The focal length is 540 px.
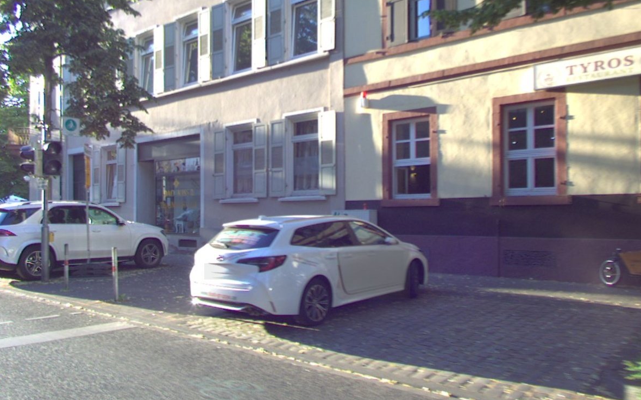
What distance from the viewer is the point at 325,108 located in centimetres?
1472

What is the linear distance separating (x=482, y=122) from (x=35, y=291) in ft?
32.4

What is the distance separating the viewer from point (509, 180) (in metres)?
11.9

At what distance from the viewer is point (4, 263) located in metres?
11.3

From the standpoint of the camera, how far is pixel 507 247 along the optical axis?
11710 mm

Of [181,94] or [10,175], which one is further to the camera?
[10,175]

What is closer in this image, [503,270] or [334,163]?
[503,270]

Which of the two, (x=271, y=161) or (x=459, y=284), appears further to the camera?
(x=271, y=161)

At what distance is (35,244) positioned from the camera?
474 inches

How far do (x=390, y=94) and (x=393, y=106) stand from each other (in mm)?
292

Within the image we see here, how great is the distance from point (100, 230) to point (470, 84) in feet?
30.7

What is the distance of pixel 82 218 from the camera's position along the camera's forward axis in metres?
12.8

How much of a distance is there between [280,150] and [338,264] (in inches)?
334

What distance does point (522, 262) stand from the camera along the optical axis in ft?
37.8

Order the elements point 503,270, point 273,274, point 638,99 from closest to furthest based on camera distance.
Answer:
point 273,274 → point 638,99 → point 503,270

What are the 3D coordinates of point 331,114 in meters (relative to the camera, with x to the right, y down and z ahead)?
(0.27, -2.23, 14.57)

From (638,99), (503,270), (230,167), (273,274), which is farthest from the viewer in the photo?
(230,167)

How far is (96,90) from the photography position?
14.2 metres

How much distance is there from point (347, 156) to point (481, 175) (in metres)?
3.62

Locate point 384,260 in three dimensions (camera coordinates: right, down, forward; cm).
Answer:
(100, 92, 855)

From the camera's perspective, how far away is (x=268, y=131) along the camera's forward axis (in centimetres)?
1603

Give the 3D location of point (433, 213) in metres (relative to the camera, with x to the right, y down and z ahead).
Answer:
(2.59, 0.29, 12.74)

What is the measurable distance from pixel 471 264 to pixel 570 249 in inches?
80.1
